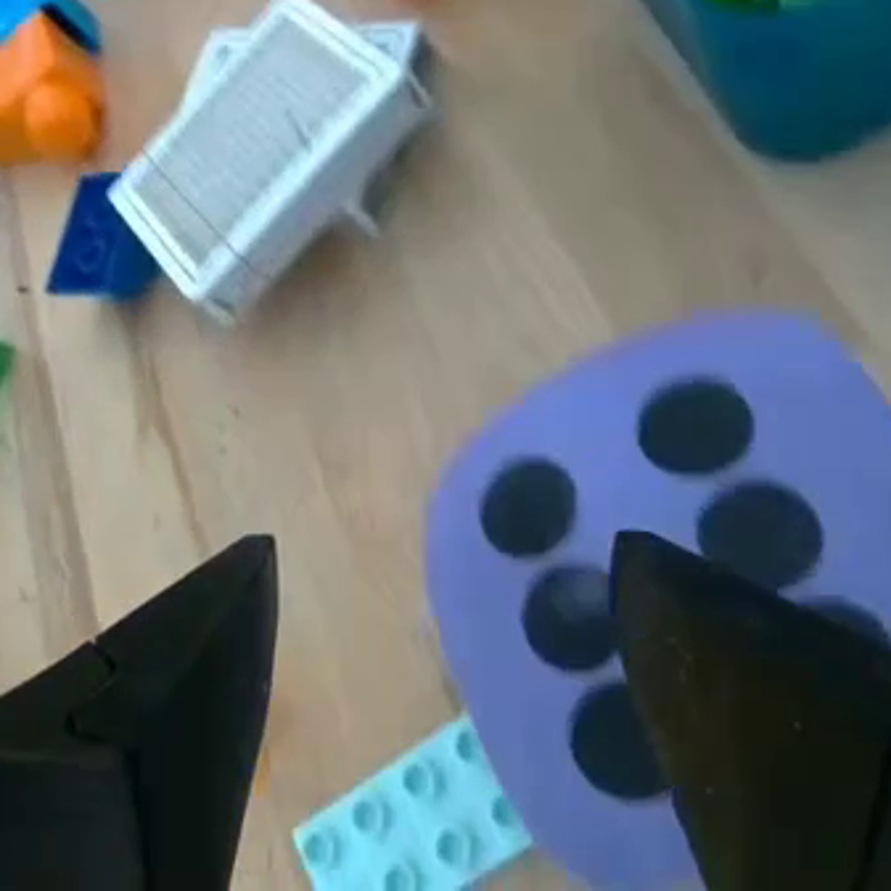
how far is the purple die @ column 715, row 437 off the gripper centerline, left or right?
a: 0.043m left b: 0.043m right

b: 0.043m right

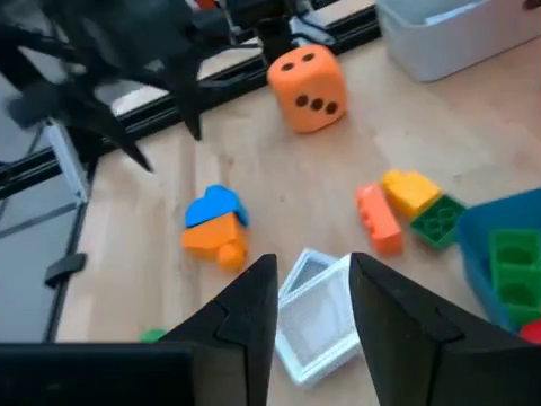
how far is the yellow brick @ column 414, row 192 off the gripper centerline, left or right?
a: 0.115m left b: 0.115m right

b: 0.115m right

